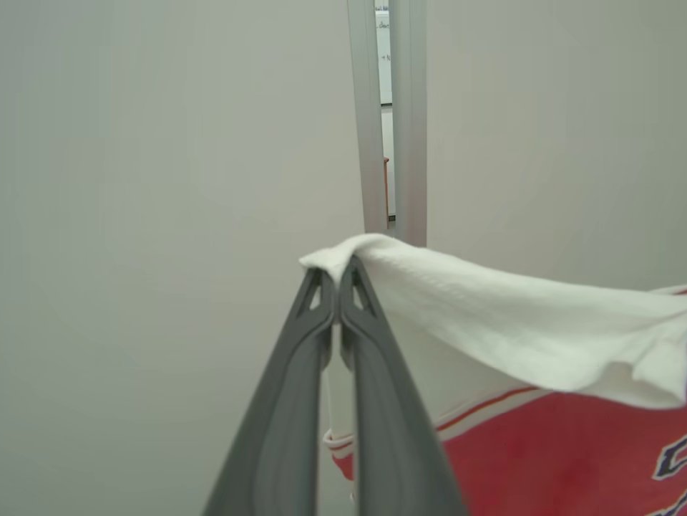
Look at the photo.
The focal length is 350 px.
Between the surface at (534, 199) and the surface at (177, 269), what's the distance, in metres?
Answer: The distance is about 0.455m.
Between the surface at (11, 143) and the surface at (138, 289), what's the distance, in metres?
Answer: The distance is about 0.189m.
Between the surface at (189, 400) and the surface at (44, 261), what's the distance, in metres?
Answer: The distance is about 0.237m.
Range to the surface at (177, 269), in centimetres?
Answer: The surface at (177, 269) sits about 39.0cm away.
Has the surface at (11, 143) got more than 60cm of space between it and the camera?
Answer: no
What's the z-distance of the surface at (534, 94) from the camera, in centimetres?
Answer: Close to 42.6cm.
